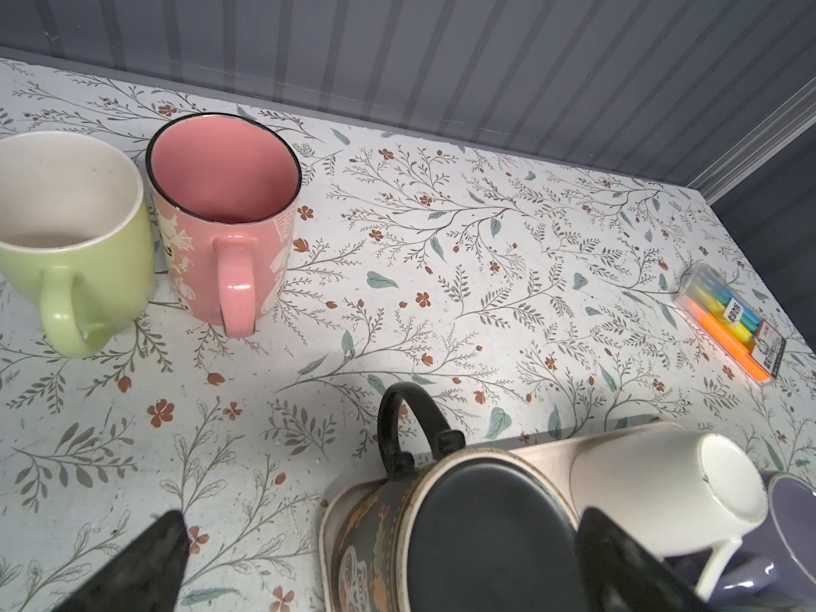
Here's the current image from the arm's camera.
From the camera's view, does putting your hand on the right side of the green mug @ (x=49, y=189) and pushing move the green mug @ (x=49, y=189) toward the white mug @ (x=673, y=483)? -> No.
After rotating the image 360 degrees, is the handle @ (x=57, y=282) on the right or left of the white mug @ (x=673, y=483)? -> Left.
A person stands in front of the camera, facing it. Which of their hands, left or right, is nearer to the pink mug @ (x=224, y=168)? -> Right.
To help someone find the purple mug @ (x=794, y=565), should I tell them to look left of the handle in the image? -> No.
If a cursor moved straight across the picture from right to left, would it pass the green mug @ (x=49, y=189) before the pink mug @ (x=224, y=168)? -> No.
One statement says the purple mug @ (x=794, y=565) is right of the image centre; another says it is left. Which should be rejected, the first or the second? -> The second.
